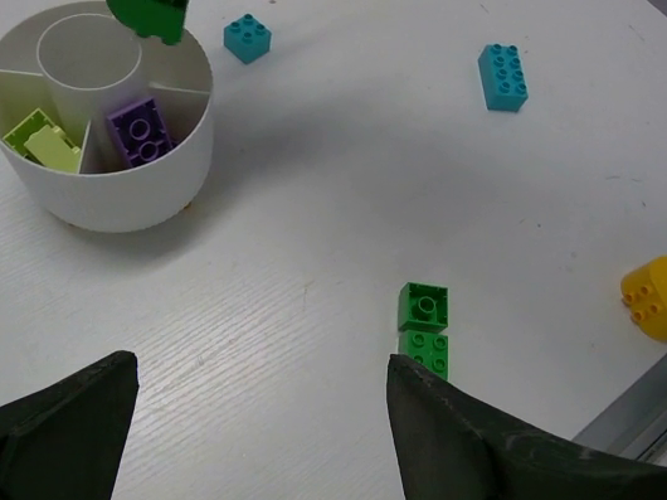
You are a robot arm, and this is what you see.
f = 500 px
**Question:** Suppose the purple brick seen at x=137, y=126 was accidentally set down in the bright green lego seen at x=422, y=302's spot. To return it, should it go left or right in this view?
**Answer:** left

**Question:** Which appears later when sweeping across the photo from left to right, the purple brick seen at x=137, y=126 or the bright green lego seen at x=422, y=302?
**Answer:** the bright green lego

